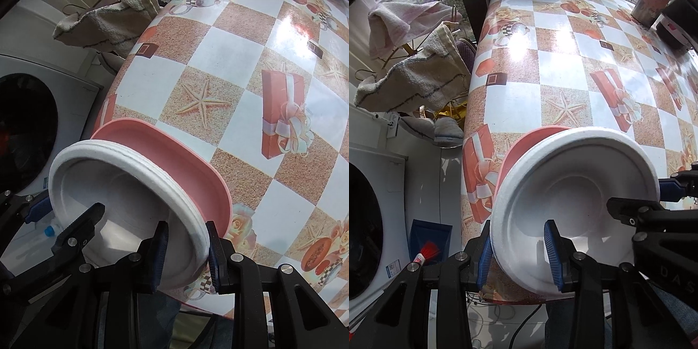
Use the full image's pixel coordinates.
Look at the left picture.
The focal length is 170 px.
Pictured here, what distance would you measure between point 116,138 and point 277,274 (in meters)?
0.142

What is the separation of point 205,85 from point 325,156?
14.6 centimetres

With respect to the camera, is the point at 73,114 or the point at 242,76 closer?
the point at 242,76

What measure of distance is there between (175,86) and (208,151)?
0.072m

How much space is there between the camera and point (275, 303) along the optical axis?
0.048 metres

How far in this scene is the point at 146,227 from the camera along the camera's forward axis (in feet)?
0.424

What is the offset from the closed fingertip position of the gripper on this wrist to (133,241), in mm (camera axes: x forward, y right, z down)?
(6, -46, 14)

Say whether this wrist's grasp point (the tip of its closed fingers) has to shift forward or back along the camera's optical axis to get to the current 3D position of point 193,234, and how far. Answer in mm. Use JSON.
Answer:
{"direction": "back", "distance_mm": 46}

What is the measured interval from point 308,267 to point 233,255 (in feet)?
0.563

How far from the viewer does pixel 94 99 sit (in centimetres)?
72.1

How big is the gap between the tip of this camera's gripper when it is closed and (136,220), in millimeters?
41

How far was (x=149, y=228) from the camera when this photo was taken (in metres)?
0.129

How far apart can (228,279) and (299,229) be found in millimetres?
134

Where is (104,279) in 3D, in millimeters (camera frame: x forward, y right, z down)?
(61, -34, 47)

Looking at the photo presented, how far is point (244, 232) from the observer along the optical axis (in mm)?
152

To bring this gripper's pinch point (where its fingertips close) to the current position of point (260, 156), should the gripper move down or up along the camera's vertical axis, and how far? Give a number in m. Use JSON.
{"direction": "up", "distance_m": 0.061}

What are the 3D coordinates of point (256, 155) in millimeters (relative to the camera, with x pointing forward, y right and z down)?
(141, 76, -18)

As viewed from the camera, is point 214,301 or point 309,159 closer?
point 309,159

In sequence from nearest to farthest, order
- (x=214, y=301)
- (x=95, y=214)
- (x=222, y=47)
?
(x=95, y=214) → (x=222, y=47) → (x=214, y=301)

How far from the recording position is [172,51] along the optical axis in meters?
0.144

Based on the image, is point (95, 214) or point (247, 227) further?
point (247, 227)

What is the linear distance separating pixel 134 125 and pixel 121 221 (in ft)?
0.257

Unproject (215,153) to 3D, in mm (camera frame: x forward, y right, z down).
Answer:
(150, 38, -20)

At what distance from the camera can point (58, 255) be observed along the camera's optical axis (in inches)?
2.52

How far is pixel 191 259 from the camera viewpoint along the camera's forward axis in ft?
0.322

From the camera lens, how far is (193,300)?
6.97 inches

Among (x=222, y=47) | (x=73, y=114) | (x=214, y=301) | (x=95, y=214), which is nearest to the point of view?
(x=95, y=214)
